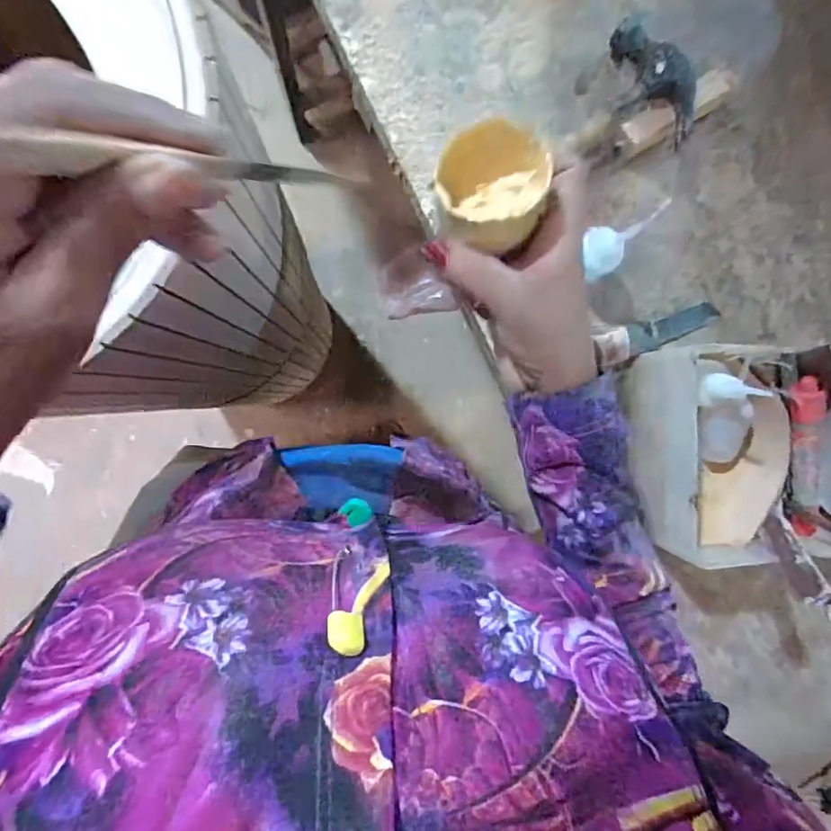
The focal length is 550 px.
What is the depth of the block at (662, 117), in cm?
42.7
